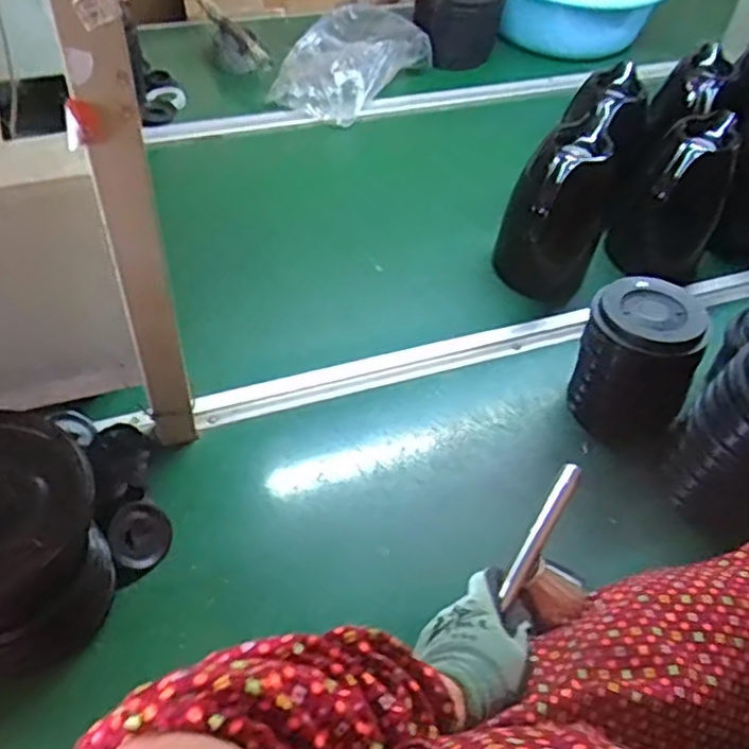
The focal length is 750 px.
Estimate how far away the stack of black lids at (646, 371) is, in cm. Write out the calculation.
Edges: (661, 279), (611, 446)
Real size ≈ 19.6 cm
Size in pixels = √((661 − 611)² + (446 − 279)²) = 174 px
Depth = focal length × real size / size in pixels = 750 × 19.6 / 174 = 84.5 cm
